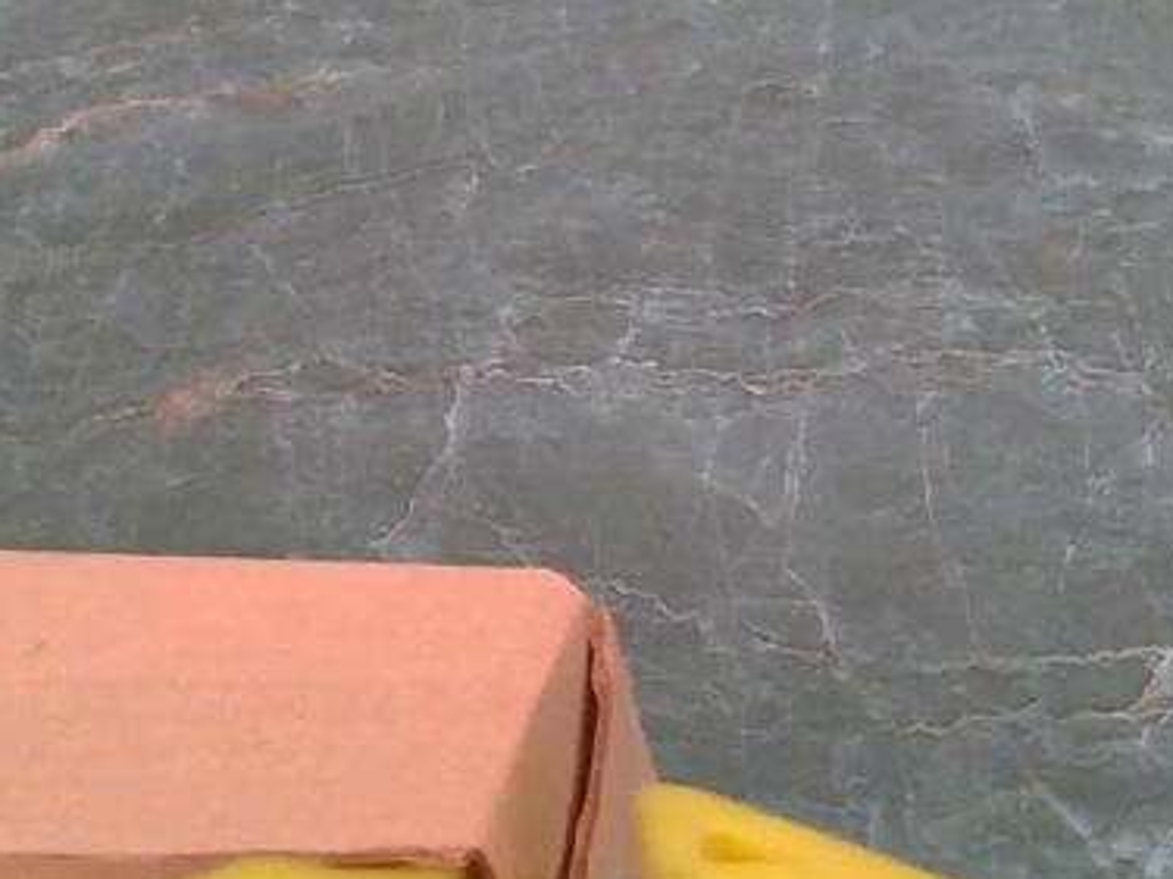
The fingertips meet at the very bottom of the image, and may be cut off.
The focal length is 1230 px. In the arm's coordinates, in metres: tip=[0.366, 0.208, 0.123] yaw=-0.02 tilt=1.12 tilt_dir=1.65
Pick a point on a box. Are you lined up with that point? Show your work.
Box: pixel (10, 692)
Going straight down, the gripper lands at: (562, 849)
Gap right in the picture ≈ -0.050 m
Gap up in the picture ≈ 0.016 m
Picture right, in the arm's axes = (cos(yaw), sin(yaw)) = (cos(-0.02), sin(-0.02)) = (1.000, -0.020)
Picture up, in the arm's axes = (-sin(yaw), cos(yaw)) = (0.020, 1.000)
Move = gap right × picture right + gap up × picture up = -0.050 × (1.000, -0.020) + 0.016 × (0.020, 1.000) = (-0.050, 0.017) m
Goal = tip + move = (0.366, 0.208) + (-0.050, 0.017) = (0.316, 0.225) m
Distance to move = √((-0.050)² + 0.017²) = 0.053 m
Lined up (within 0.02 m)? 0.053 ≥ 0.02, so no
